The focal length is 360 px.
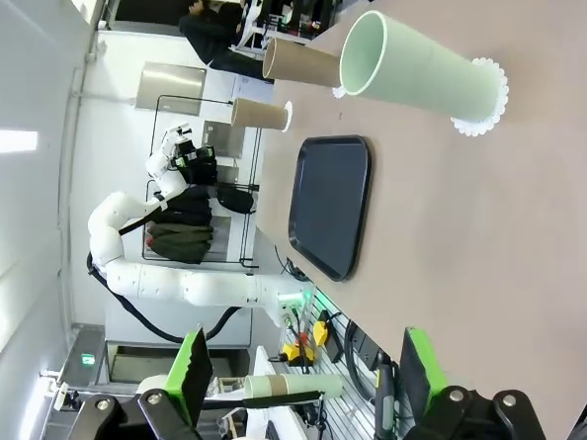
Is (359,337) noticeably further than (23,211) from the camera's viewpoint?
No

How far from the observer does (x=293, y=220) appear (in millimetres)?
902

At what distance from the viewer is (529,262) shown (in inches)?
11.33

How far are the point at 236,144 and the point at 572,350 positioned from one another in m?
4.45

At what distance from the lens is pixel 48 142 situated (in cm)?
310.2

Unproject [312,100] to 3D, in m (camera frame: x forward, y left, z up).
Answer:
(0.856, -0.047, 0.297)

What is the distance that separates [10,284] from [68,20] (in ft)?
8.76

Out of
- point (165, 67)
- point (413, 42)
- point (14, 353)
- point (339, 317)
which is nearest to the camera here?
point (413, 42)

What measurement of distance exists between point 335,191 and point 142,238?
4.14 m

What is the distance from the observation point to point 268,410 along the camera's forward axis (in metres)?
1.22

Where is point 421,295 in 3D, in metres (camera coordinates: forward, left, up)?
(0.436, -0.165, -0.096)

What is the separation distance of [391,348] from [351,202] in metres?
0.27

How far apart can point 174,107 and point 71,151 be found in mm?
1402

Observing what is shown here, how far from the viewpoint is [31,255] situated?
298.0 centimetres

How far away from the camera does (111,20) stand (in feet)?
11.41

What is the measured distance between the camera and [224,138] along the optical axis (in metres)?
4.38

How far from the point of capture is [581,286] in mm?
229

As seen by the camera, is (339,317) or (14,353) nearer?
(339,317)

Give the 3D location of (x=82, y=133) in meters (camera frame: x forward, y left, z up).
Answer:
(3.835, 2.611, 1.093)

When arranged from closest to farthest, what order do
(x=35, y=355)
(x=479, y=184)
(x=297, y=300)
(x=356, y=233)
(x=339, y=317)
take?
(x=479, y=184), (x=356, y=233), (x=339, y=317), (x=297, y=300), (x=35, y=355)

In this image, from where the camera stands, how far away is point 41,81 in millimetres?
2641

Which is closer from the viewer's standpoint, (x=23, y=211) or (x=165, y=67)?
(x=23, y=211)

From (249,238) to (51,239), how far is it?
8.312 ft
